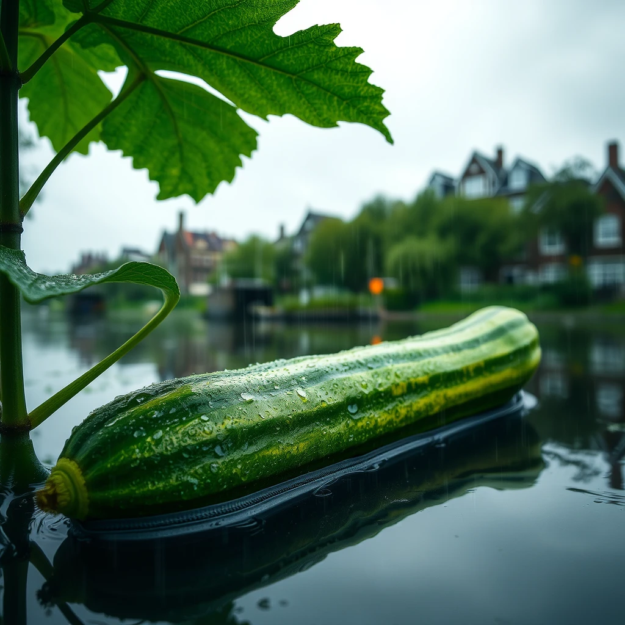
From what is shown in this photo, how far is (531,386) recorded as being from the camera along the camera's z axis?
2852mm

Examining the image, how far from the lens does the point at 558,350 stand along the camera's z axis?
4.84m

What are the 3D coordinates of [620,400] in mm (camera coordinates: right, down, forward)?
(1569, 446, 2471)

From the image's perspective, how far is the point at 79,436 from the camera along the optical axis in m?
0.97

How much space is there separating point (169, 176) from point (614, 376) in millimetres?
3077

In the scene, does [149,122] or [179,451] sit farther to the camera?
[149,122]

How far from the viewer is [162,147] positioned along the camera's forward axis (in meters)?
1.40

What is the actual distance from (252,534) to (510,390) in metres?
1.42

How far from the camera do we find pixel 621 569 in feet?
2.80

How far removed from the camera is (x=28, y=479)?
41.7 inches

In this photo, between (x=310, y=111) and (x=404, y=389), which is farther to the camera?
(x=404, y=389)

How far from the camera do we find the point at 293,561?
0.87 metres

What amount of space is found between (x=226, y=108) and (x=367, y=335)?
4.69 metres

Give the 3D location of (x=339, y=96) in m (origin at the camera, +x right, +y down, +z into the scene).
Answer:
(0.06, -0.48, 1.08)

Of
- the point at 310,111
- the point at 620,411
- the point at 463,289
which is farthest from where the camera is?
the point at 463,289

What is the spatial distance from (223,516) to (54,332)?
7869 millimetres

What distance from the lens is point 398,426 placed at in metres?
1.43

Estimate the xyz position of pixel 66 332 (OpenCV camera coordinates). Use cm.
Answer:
(-380, 32, 748)

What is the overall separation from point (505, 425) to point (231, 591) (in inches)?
56.2

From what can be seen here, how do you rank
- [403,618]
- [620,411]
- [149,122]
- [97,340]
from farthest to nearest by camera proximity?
1. [97,340]
2. [620,411]
3. [149,122]
4. [403,618]

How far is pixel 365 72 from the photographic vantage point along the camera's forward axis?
105cm

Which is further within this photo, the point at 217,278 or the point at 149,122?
the point at 217,278

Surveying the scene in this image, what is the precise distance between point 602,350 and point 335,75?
470cm
